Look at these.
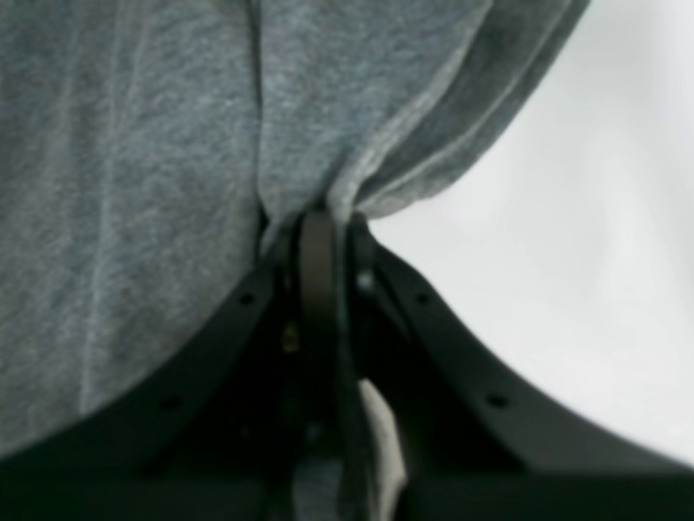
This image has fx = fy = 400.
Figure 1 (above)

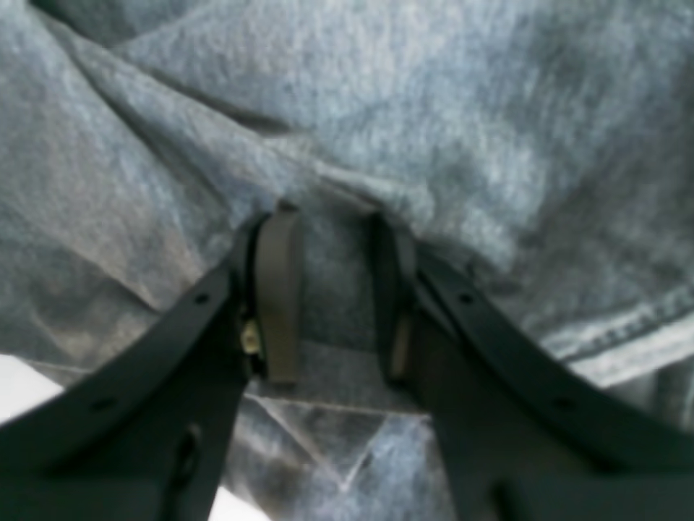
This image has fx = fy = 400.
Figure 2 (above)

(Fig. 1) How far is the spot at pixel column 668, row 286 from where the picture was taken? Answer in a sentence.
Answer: From where the picture was taken, the spot at pixel column 668, row 286 is about 172 millimetres away.
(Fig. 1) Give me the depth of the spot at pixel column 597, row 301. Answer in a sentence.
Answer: Measured from the camera, the spot at pixel column 597, row 301 is 173 millimetres away.
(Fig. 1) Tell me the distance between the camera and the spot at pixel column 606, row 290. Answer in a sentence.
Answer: The distance from the camera to the spot at pixel column 606, row 290 is 172 millimetres.
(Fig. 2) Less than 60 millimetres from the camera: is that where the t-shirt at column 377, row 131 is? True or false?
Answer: False
